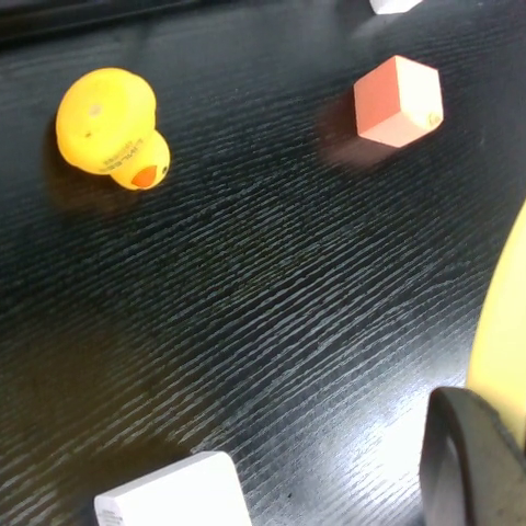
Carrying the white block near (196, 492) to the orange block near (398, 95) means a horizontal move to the right in the frame.
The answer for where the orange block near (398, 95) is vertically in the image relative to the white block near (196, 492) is up.
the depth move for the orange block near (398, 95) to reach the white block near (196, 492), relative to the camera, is closer
